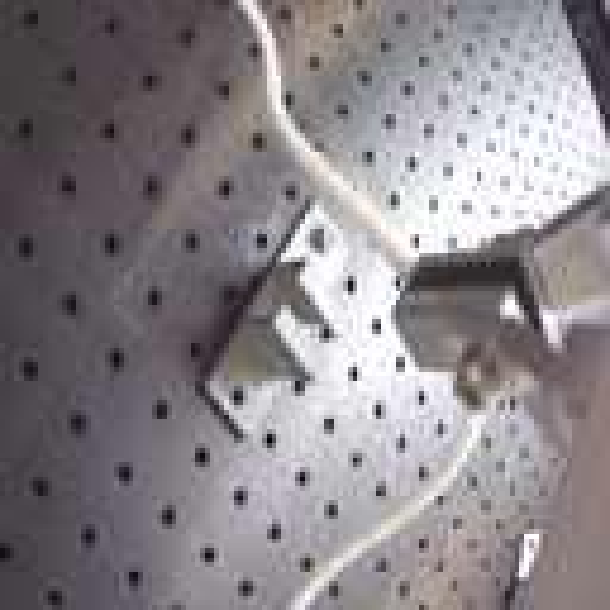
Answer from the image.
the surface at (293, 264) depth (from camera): 218 mm
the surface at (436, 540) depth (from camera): 307 mm
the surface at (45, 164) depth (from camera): 172 mm
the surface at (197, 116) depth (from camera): 210 mm
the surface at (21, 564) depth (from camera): 164 mm
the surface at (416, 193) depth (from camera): 295 mm
